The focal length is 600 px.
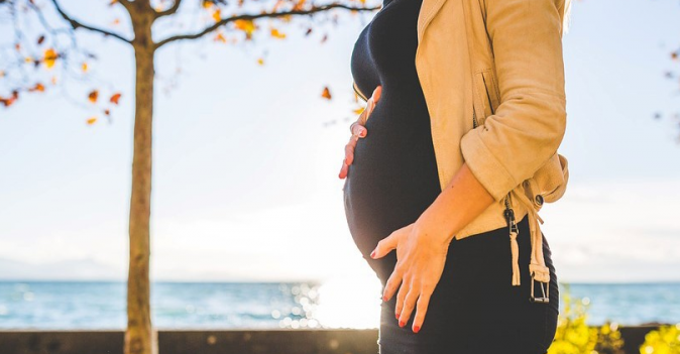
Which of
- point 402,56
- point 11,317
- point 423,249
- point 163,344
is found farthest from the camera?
point 11,317

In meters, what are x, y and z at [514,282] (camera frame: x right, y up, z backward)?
(0.32, -0.19, -1.07)

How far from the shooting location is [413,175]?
3.92 feet

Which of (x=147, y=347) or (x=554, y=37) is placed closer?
(x=554, y=37)

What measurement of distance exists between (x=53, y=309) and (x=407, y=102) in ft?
146

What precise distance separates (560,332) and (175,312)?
3507 cm

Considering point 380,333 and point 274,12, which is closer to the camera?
point 380,333

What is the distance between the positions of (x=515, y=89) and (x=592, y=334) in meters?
5.10

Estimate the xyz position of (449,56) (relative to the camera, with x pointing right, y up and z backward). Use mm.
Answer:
(216, 236, -1171)

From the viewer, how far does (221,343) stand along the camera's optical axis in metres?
8.03

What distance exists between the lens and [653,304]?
46619mm

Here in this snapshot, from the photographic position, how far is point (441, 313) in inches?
42.9

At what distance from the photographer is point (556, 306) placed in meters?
1.14

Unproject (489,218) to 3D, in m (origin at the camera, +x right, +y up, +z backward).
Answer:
(0.28, -0.08, -1.09)

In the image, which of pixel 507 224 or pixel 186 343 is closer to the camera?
pixel 507 224

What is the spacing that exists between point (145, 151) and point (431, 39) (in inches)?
146

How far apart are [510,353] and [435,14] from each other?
668 millimetres

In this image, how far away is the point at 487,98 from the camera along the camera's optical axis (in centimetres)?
119

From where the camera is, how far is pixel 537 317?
1099 mm

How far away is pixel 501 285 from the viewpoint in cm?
107

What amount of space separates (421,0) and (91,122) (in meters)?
4.69

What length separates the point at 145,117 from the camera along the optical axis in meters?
4.56

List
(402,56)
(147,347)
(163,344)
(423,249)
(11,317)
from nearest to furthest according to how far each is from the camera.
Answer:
(423,249)
(402,56)
(147,347)
(163,344)
(11,317)
